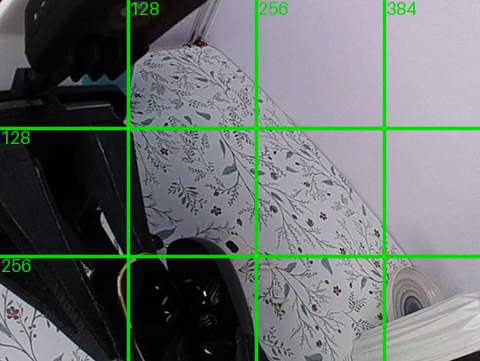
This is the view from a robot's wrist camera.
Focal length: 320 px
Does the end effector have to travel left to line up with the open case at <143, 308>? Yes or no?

yes

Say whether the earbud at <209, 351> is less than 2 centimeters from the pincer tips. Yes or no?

yes

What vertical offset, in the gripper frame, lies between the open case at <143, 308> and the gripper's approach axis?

up: 1.5 centimeters

